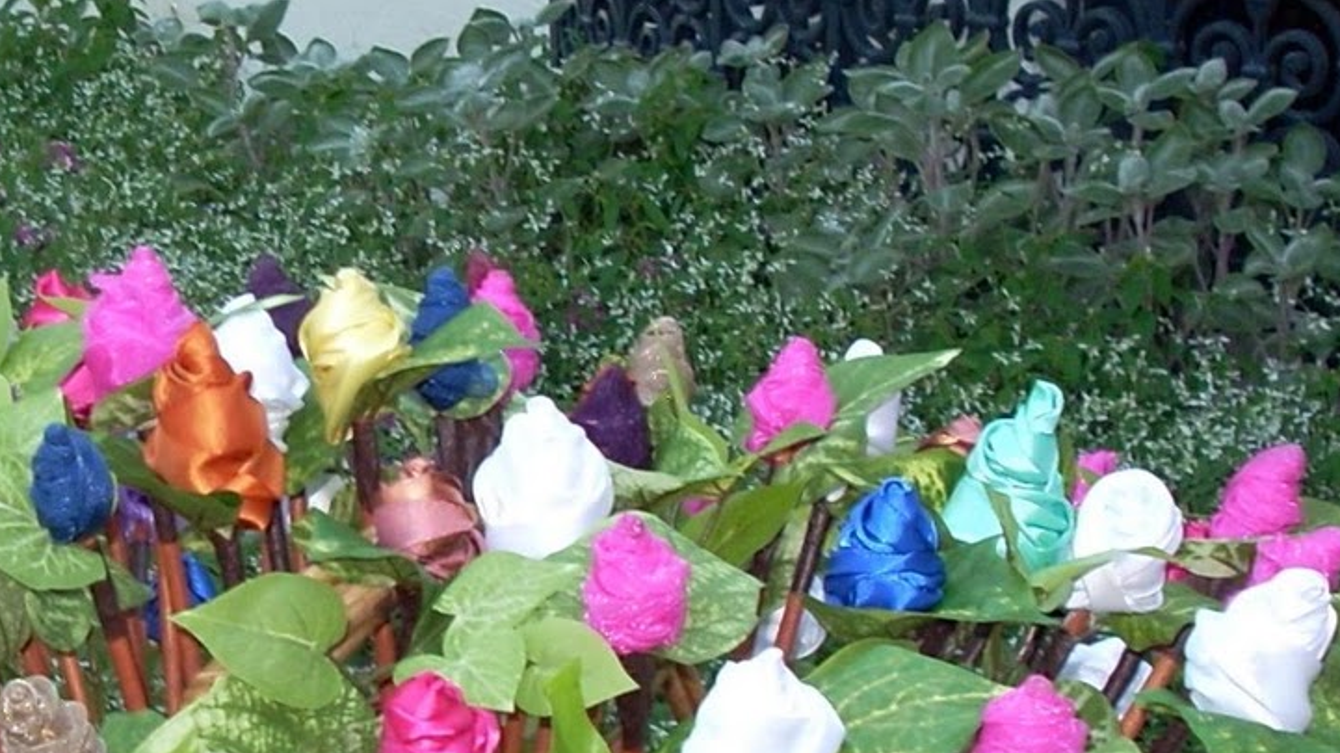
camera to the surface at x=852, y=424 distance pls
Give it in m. About 1.52 metres
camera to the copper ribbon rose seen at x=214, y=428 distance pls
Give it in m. About 1.41 metres
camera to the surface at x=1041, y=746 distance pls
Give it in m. About 1.33 metres
